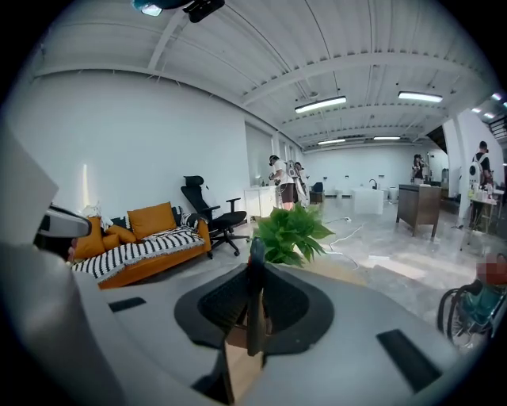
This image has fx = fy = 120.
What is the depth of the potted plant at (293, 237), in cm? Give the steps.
Physical size ~ 16.6 cm
Endpoints: (275, 207), (308, 261)
Apparent size = sqrt((308 - 275)**2 + (261 - 207)**2) = 63 px
Depth = focal length * physical size / apparent size = 120 * 16.6 / 63 = 31.6 cm
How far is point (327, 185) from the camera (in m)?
4.758
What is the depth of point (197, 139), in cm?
170.9
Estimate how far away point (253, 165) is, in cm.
304.6
